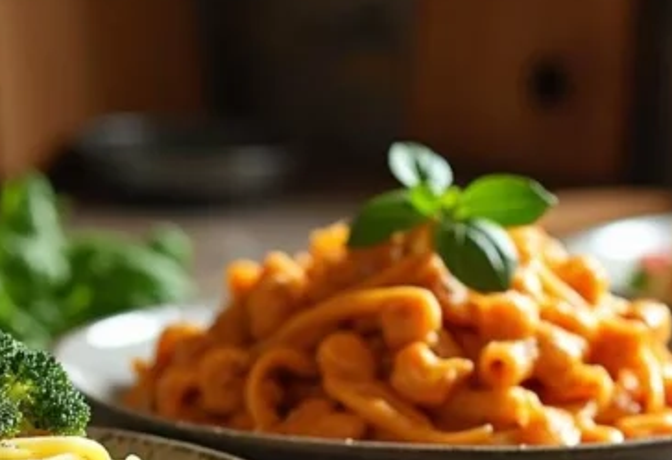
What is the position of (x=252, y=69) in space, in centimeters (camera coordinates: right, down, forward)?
(-16, -31, 427)

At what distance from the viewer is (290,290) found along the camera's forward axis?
1.75 meters

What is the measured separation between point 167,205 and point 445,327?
76.9 inches

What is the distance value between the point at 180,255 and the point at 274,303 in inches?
30.4

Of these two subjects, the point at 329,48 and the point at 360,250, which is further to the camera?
the point at 329,48

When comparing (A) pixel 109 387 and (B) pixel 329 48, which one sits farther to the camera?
(B) pixel 329 48

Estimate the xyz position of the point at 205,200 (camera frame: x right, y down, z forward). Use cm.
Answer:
(-21, -5, 358)

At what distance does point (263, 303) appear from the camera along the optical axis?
1.75m

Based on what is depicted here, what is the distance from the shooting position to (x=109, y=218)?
349 centimetres

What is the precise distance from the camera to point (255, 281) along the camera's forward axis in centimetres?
180

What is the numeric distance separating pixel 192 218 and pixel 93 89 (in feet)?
1.42

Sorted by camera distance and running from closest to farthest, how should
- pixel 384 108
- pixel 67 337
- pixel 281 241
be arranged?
pixel 67 337, pixel 281 241, pixel 384 108

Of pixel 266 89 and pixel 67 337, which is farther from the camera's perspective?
pixel 266 89

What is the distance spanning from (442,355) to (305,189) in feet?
6.91

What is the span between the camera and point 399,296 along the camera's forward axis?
1669 millimetres

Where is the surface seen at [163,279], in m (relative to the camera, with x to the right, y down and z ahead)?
(-0.19, 0.05, 2.36)

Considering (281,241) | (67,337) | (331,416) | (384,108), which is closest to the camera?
(331,416)

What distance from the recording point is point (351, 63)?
4137mm

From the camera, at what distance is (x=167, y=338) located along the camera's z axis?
1.82 m

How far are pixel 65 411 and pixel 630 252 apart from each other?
127 centimetres

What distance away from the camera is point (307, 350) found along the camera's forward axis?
5.61 ft

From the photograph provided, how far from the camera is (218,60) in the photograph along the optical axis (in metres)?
4.29

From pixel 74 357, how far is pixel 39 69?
73.0 inches
